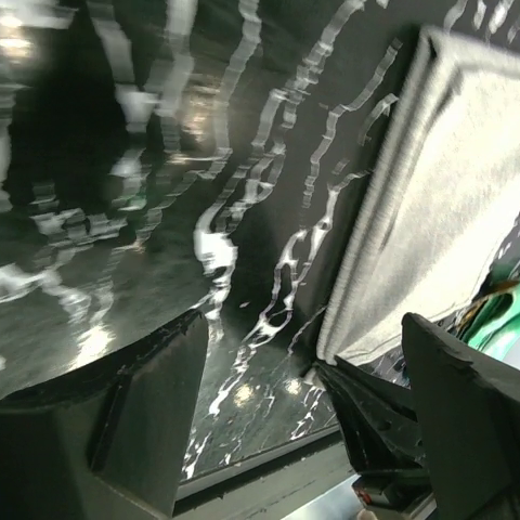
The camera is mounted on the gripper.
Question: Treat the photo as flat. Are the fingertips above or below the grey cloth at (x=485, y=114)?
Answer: In the photo, the fingertips are below the grey cloth at (x=485, y=114).

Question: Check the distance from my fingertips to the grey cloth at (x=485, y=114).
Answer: About 17.2 cm straight-line.

